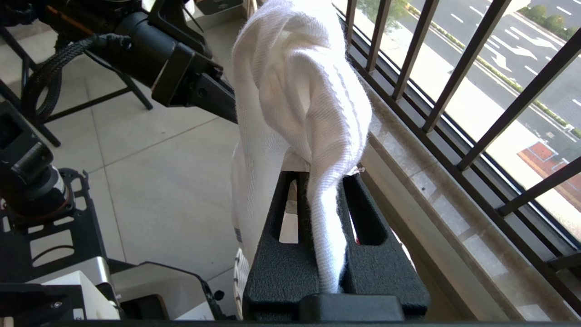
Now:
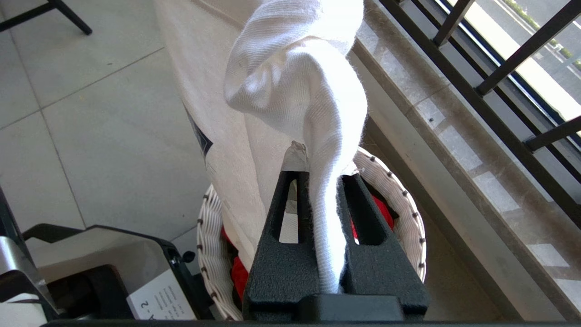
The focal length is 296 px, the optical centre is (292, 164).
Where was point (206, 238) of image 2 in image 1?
[240, 274]
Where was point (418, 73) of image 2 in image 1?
[412, 152]
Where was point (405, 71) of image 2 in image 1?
[402, 150]
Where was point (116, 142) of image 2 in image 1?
[162, 196]
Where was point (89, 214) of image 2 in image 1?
[132, 256]
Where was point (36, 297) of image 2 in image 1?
[116, 305]
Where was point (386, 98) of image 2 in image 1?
[387, 170]
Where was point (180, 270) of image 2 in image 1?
[213, 305]
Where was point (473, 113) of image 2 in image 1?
[457, 185]
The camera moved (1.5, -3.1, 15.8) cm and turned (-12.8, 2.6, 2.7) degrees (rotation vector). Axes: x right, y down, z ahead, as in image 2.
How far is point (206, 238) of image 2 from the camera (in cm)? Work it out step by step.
In image 1: (240, 274)
Lens distortion: small
Without the rotation = (240, 274) rotated by (12.8, -2.6, -2.7) degrees = (233, 207)
Shift in y = 207 - 238 = -31 px
Pixels from centre = 207 - 164 = 43 px
Depth = (focal length × move down - pixels from centre × move ahead) / shift = (296 × (-3.1) - 43 × 15.8) / (-31) = (-917.6 - 679.4) / (-31) = -1597 / (-31) = 51.5 cm
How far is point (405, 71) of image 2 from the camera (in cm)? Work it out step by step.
In image 1: (402, 150)
Lens distortion: small
Without the rotation = (402, 150) rotated by (12.8, -2.6, -2.7) degrees = (388, 78)
Shift in x = 388 - 405 = -17 px
Pixels from centre = 388 - 292 = 96 px
Depth = (focal length × move right - pixels from centre × move ahead) / shift = (296 × 1.5 - 96 × 15.8) / (-17) = (444 - 1516.8) / (-17) = -1072.8 / (-17) = 63.1 cm
